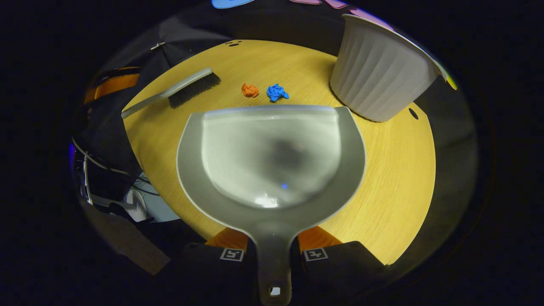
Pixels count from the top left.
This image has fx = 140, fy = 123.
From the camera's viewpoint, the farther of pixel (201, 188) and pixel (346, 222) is pixel (346, 222).
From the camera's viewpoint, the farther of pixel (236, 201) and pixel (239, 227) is pixel (236, 201).
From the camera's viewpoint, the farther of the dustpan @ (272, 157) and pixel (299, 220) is the dustpan @ (272, 157).
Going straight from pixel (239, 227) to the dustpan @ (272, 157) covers 0.099 m.
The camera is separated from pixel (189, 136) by 0.150 m.
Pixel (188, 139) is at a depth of 0.148 m.
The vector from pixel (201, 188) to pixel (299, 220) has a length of 0.111 m.
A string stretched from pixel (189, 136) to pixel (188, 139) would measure 0.005 m.
